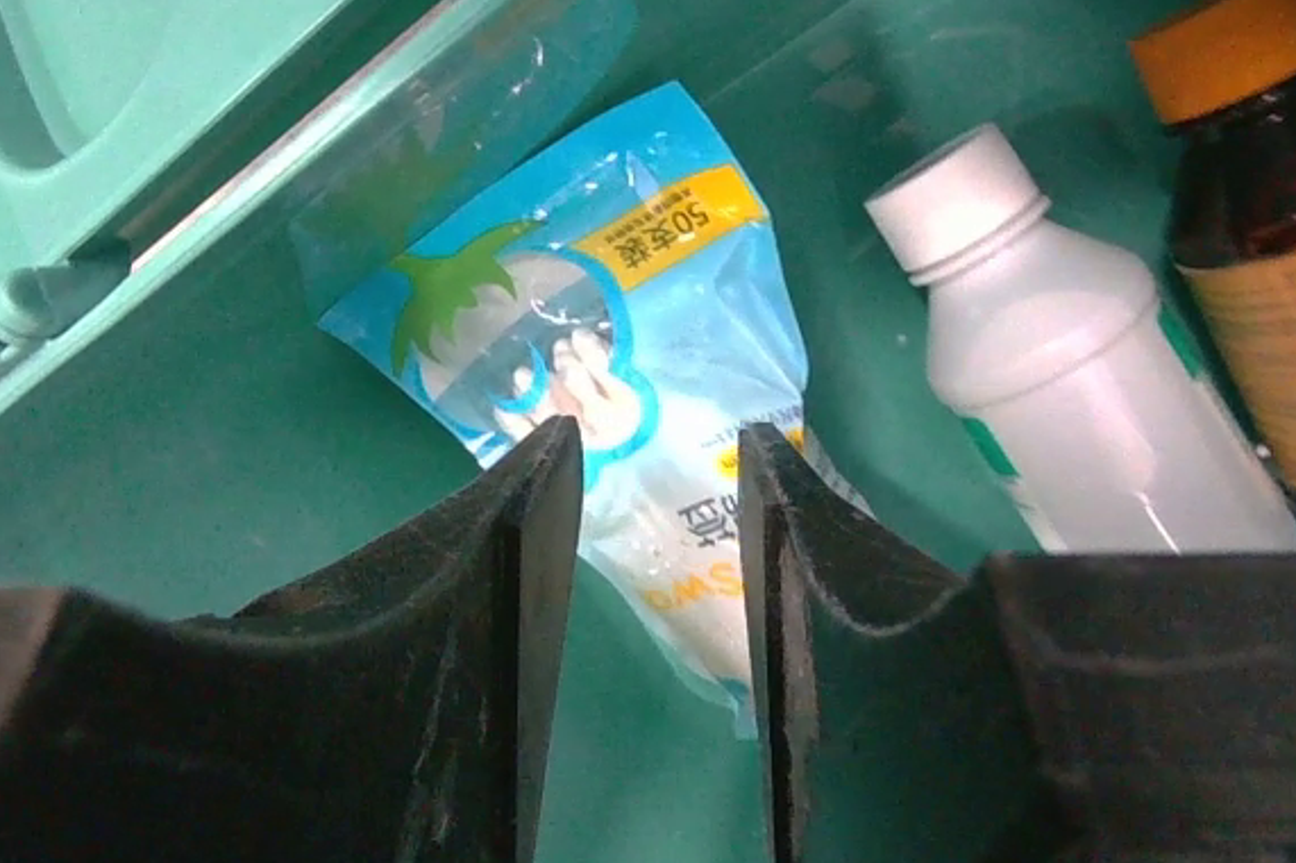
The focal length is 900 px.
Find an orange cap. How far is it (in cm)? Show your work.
Location: (1240, 46)
Endpoints: (1214, 1), (1257, 91)
Size in pixels = √((1257 − 1214)² + (91 − 1)²) = 100 px
Actual size ≈ 1.6 cm
Depth = focal length × actual size / size in pixels = 900 × 1.6 / 100 = 14.4 cm
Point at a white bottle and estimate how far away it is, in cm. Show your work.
Location: (1086, 400)
Endpoints: (985, 429), (1161, 325)
Size in pixels = √((1161 − 985)² + (429 − 325)²) = 204 px
Actual size ≈ 3.5 cm
Depth = focal length × actual size / size in pixels = 900 × 3.5 / 204 = 15.4 cm
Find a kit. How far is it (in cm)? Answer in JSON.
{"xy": [223, 468], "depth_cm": 15.7}
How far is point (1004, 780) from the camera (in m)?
0.038
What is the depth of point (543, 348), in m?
0.168
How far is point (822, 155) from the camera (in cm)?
19.8
